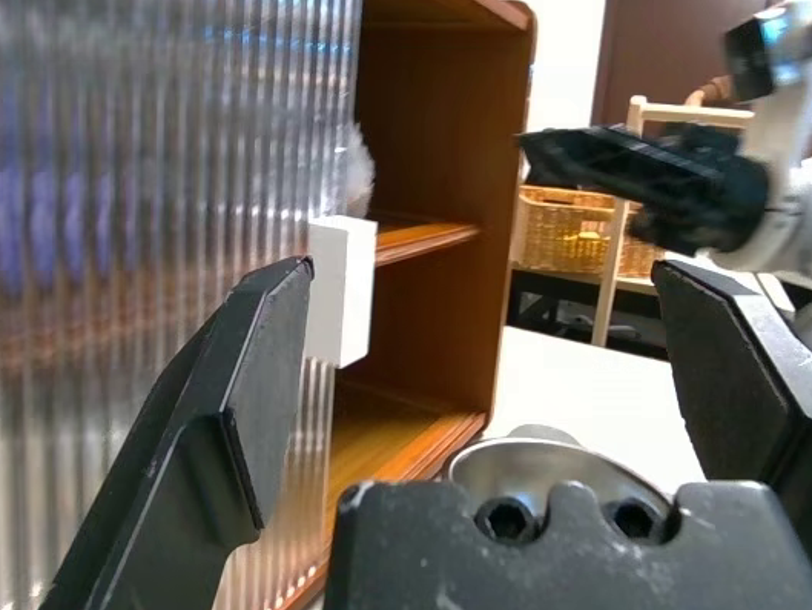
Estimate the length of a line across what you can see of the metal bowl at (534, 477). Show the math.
Actual span ≈ 12.6 cm
Endpoints: (445, 467), (657, 491)
Apparent span = √((657 − 445)² + (491 − 467)²) = 213 px
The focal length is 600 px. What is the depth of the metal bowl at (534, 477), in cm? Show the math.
Distance from the camera = focal length × actual span / apparent span = 600 × 12.6 / 213 = 35.5 cm
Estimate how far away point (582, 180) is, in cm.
33.4
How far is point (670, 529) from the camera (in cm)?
6.1
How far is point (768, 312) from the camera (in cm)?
8.4
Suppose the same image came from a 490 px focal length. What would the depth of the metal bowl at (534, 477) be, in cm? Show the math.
Distance from the camera = focal length × actual span / apparent span = 490 × 12.6 / 213 = 29.0 cm
